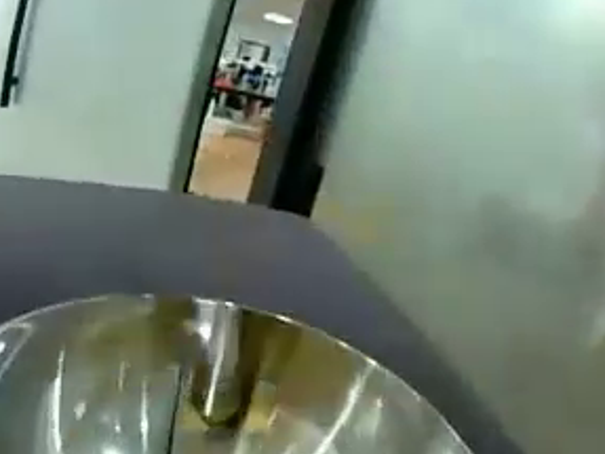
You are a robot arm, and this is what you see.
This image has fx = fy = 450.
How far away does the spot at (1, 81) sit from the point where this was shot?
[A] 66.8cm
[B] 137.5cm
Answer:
B
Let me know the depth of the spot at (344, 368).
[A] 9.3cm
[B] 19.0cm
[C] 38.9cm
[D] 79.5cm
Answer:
B
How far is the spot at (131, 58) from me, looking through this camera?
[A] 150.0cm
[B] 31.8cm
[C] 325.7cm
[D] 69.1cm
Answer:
A
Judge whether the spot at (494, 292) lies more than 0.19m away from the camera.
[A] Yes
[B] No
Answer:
A
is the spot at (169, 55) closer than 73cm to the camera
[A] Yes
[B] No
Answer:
B
